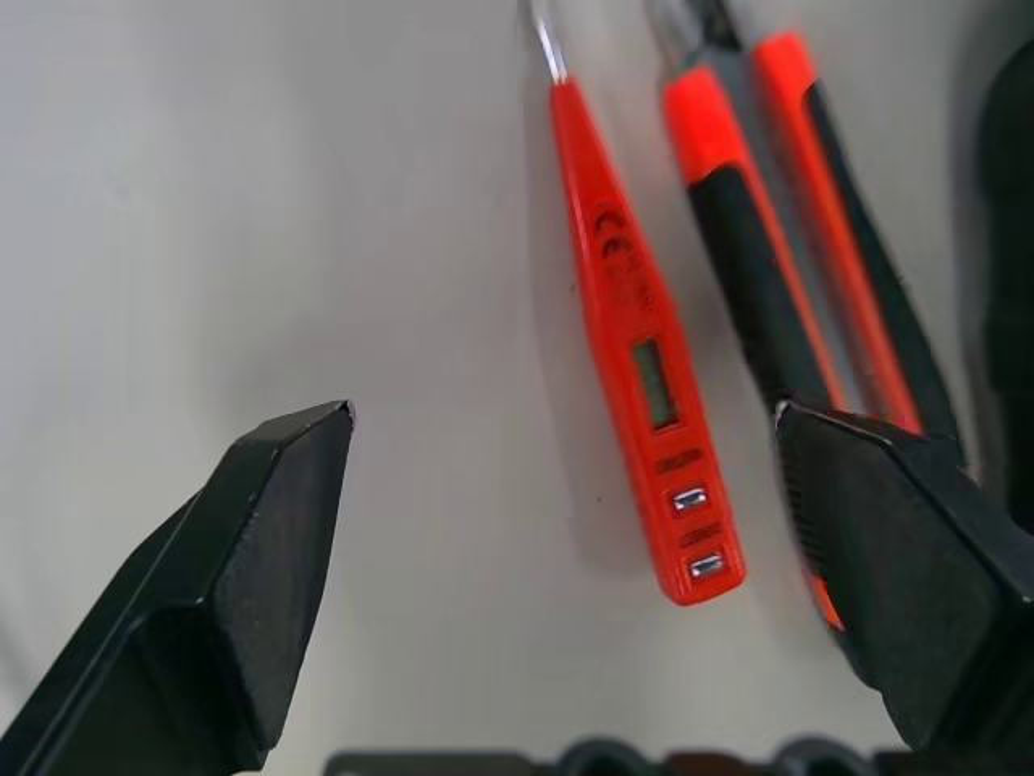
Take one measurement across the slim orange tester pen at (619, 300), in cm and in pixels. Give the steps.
Physical size ~ 1.6 cm
Opposite edges: (583, 311), (664, 287)
Size in the image = sqrt((664 - 583)**2 + (311 - 287)**2) = 84 px
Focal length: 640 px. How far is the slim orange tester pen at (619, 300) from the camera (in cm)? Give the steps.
Distance = focal length * physical size / size in the image = 640 * 1.6 / 84 = 12.2 cm
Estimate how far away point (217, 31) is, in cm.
11.1
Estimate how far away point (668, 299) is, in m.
0.122
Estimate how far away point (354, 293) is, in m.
0.119
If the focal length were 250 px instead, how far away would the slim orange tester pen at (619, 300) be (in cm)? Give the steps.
Distance = focal length * physical size / size in the image = 250 * 1.6 / 84 = 4.8 cm
